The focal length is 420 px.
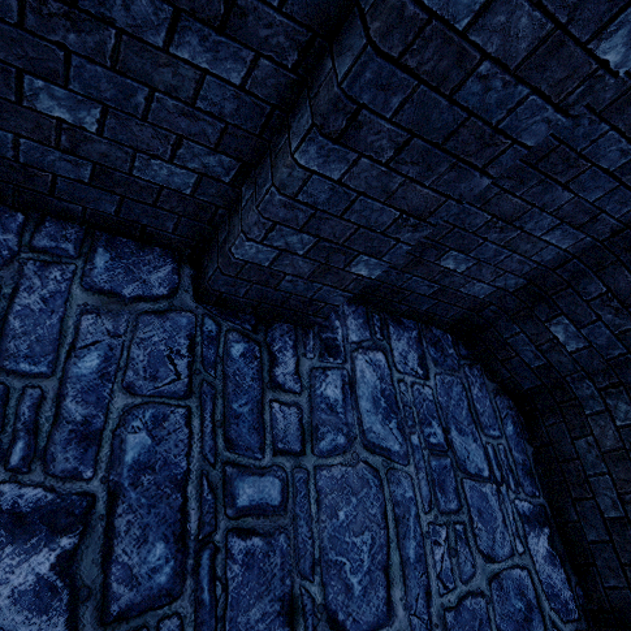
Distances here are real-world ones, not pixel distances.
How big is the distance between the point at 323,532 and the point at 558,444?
2.71m

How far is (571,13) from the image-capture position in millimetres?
1601

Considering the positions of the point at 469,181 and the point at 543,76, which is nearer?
the point at 543,76

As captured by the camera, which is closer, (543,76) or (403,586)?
(543,76)

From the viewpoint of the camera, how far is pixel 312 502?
8.68 feet

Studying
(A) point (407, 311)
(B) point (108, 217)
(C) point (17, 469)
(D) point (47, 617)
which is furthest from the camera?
(A) point (407, 311)

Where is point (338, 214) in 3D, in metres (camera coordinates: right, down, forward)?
(0.12, -0.54, 2.30)

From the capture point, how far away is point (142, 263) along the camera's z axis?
9.12 feet

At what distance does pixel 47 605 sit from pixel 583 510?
4.13 m

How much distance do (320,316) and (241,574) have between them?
1.79 m

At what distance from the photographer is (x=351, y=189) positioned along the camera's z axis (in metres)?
2.16

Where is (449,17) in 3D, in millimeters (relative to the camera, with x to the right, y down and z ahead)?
(459, -1036, 1550)

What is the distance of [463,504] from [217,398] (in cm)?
219

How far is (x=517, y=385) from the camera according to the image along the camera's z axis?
4.40 metres

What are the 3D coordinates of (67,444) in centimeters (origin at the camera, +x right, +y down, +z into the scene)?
(-128, 67, 201)

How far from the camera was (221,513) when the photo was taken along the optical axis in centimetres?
229

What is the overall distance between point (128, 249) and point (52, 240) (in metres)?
0.46

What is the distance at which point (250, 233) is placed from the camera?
2.36 metres

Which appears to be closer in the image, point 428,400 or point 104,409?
point 104,409

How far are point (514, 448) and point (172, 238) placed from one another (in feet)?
11.9

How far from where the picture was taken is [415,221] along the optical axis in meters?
2.42

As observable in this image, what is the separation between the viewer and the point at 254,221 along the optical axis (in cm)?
231

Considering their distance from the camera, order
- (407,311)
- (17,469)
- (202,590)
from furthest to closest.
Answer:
(407,311), (202,590), (17,469)
